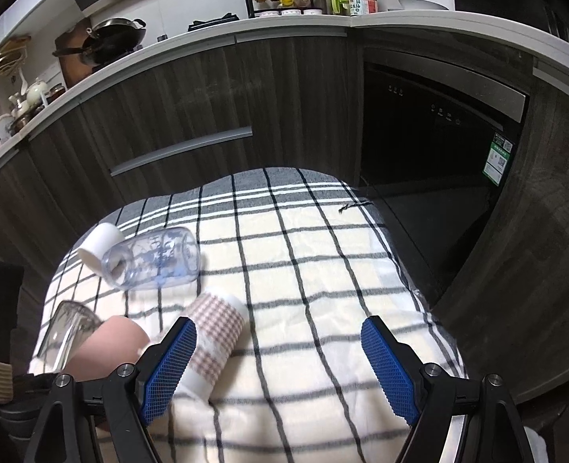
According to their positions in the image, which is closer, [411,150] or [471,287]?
[471,287]

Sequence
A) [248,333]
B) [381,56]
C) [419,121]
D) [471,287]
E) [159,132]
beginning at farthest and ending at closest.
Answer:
[159,132], [381,56], [419,121], [471,287], [248,333]

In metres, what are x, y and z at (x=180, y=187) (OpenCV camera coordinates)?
(-0.413, -0.183, 0.906)

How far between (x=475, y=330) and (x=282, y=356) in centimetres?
47.8

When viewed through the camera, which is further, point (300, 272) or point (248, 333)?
point (300, 272)

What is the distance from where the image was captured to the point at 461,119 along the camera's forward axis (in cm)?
34.6

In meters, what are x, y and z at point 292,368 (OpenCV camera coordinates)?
(0.007, 0.123, 0.196)

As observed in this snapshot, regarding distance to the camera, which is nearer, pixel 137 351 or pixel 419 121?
pixel 137 351

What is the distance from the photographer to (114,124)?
2.175 feet

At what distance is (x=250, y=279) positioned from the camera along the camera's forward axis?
27.6cm

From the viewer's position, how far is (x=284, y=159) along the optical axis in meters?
0.914

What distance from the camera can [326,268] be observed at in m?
0.276

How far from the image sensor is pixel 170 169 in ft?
2.757

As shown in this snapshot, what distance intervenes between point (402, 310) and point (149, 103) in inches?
35.12

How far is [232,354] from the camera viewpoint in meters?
0.211

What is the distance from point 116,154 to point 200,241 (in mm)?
735

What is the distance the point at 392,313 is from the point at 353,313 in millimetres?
42

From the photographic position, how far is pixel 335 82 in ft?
2.380

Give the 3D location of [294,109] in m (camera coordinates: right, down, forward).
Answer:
(0.036, -0.430, 0.781)

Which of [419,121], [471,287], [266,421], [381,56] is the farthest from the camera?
[381,56]

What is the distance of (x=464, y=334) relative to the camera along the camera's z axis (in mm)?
426

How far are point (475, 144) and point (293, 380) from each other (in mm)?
481
